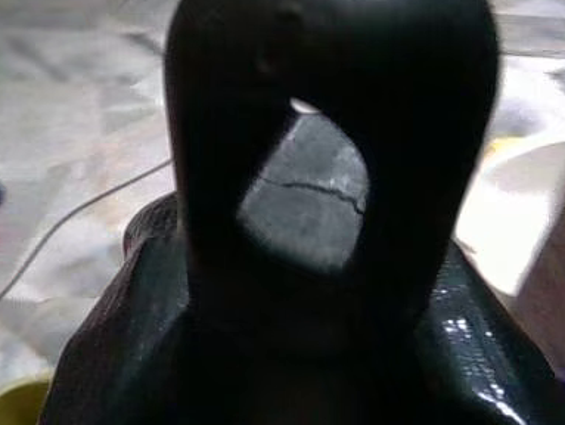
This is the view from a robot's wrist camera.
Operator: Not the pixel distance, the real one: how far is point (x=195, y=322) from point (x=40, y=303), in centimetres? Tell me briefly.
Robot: ~107.0 cm
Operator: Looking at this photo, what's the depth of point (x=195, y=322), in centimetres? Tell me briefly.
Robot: Looks like 6.2 cm.
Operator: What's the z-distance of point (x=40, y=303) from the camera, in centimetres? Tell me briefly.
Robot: Approximately 103.5 cm.
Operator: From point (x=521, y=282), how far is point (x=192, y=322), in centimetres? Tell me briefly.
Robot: ~85.9 cm
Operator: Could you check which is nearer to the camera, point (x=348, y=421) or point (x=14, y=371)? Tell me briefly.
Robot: point (x=348, y=421)
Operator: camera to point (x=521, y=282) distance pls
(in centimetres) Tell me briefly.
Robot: 85.1 cm, roughly.
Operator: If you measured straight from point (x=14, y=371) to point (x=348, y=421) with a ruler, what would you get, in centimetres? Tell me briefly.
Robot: roughly 99.7 cm
